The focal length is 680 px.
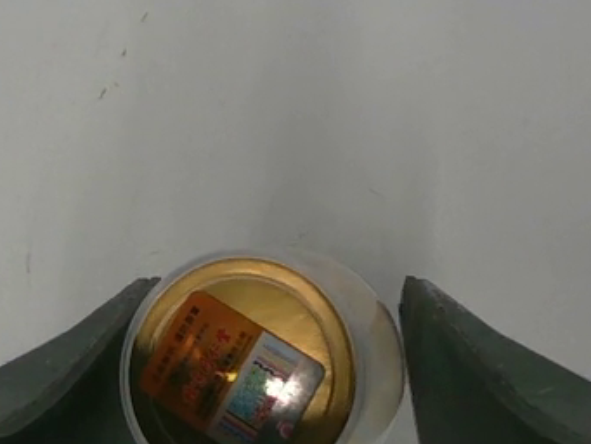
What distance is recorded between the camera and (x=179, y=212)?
0.730 feet

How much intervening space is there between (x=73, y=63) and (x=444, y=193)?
138 mm

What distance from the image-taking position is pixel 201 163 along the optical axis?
0.225 metres

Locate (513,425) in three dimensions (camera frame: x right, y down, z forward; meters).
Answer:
(0.025, 0.023, 0.077)

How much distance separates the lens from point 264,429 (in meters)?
0.109

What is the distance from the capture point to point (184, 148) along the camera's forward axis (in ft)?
0.745

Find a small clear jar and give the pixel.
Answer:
[259,373]

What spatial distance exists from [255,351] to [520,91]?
0.462ft

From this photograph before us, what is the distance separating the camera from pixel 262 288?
117mm

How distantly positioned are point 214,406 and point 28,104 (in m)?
0.170

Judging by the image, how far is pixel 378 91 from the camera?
0.722ft

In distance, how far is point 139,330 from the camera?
0.115 m

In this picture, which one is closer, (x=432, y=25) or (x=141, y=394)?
(x=141, y=394)

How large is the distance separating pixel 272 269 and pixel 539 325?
111 mm

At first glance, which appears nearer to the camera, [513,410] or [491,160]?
[513,410]

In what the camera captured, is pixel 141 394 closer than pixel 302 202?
Yes

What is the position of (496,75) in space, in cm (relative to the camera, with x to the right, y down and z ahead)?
(6.4, -4.6, 21.5)

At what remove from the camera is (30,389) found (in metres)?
0.086
